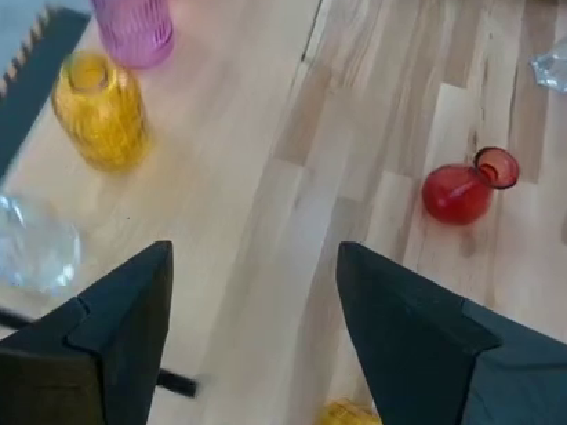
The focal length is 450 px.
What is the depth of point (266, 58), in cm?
40.3
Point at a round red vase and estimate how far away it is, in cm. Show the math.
Pixel: (461, 185)
Endpoints: (433, 217), (502, 149)
Size in pixels = sqrt((502 - 433)**2 + (217 - 149)**2) = 97 px
Physical size ~ 10.0 cm
Depth = focal length * physical size / size in pixels = 450 * 10.0 / 97 = 46.4 cm
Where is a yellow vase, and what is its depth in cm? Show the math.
Pixel: (97, 95)
Endpoints: (59, 120), (141, 101)
Size in pixels = sqrt((141 - 59)**2 + (120 - 101)**2) = 84 px
Physical size ~ 5.7 cm
Depth = focal length * physical size / size in pixels = 450 * 5.7 / 84 = 30.5 cm
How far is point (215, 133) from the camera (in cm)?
37.6
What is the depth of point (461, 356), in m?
0.061
